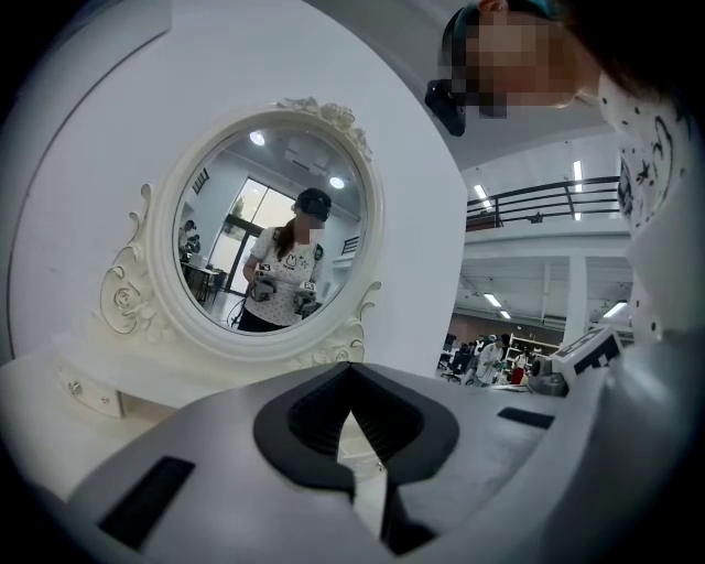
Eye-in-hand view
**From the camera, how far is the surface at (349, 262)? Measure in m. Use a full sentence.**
The surface at (349, 262) appears at a camera distance of 0.441 metres.

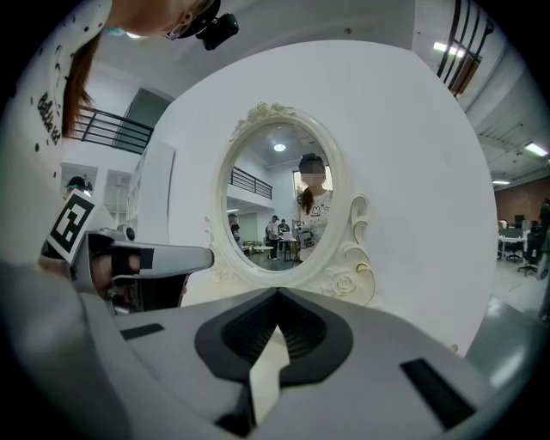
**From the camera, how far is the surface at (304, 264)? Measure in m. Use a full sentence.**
The surface at (304, 264) appears at a camera distance of 0.346 metres.

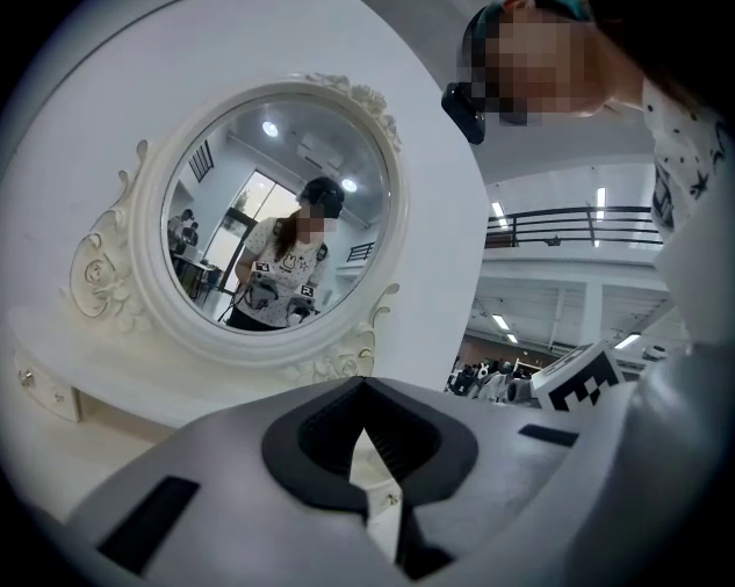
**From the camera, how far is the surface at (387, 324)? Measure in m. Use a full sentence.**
The surface at (387, 324) appears at a camera distance of 0.443 metres.

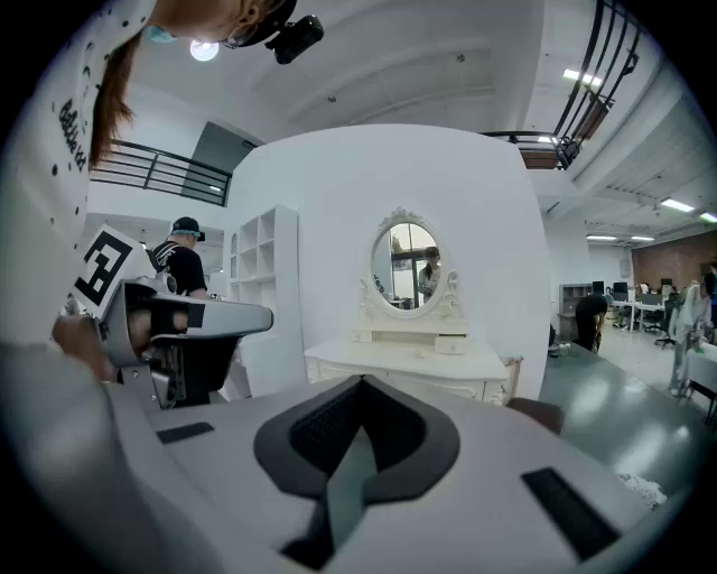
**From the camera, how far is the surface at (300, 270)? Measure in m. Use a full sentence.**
The surface at (300, 270) appears at a camera distance of 1.520 metres.

